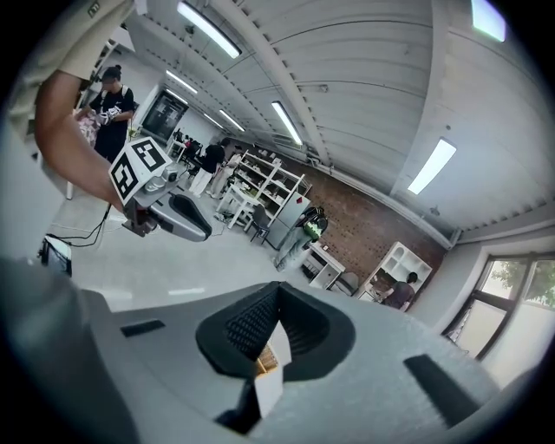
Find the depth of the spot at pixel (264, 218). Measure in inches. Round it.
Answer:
about 108 inches
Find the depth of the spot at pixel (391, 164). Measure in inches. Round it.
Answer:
about 73 inches
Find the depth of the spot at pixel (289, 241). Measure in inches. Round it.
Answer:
about 92 inches
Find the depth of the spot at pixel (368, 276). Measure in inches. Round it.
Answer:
about 98 inches
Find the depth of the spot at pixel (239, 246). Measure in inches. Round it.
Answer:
about 94 inches
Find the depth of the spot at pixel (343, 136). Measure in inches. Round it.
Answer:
about 85 inches
